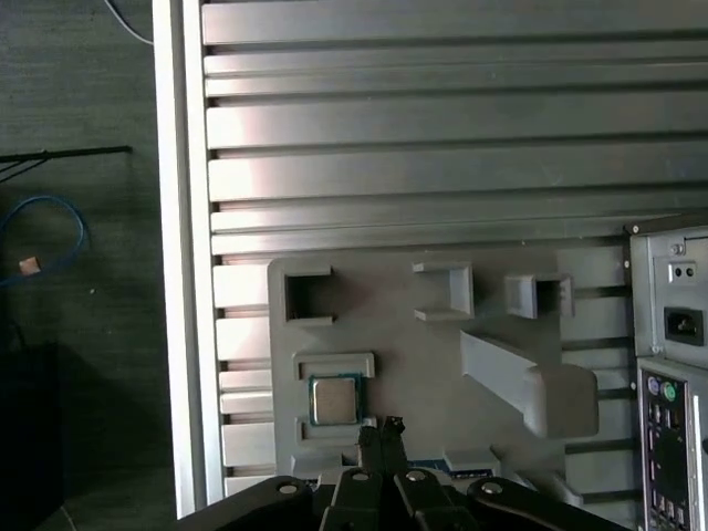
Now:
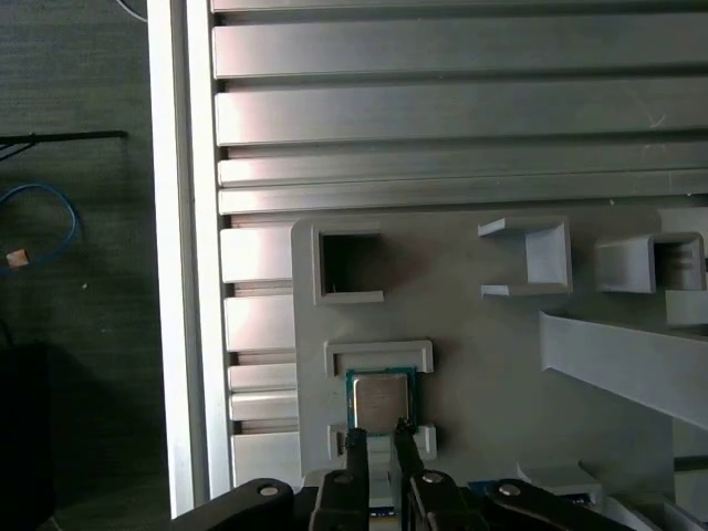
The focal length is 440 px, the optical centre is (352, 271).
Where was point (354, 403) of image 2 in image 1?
[314, 400]
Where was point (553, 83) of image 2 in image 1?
[474, 150]
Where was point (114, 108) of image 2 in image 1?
[119, 125]
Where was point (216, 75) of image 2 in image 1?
[209, 146]
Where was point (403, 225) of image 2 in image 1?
[353, 263]
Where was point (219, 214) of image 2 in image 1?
[212, 254]
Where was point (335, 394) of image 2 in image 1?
[300, 393]
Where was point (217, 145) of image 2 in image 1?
[210, 201]
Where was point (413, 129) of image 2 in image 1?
[362, 188]
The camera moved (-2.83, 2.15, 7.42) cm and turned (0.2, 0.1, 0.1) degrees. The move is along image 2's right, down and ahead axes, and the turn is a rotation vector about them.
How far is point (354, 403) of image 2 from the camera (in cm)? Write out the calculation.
Match in image 1: (314, 400)
Lens distortion: small
Without the rotation = (314, 400) rotated by (-0.2, -0.1, -0.1) degrees = (313, 402)
Disparity in x = 313 - 354 = -41 px
Pixels from centre = 313 - 352 = -39 px
Depth = (focal length * move right - pixels from centre * move ahead) / disparity = (440 * (-2.83) - (-39) * 7.42) / (-41) = (-1245.2 - (-289.38)) / (-41) = -955.82 / (-41) = 23.3 cm
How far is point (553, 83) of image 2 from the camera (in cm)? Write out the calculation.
Match in image 1: (474, 150)
Lens distortion: small
Without the rotation = (474, 150) rotated by (-0.2, -0.1, -0.1) degrees = (473, 151)
Disparity in x = 473 - 553 = -80 px
Pixels from centre = 473 - 352 = 121 px
Depth = (focal length * move right - pixels from centre * move ahead) / disparity = (440 * (-2.83) - 121 * 7.42) / (-80) = (-1245.2 - 897.82) / (-80) = -2143.02 / (-80) = 26.8 cm
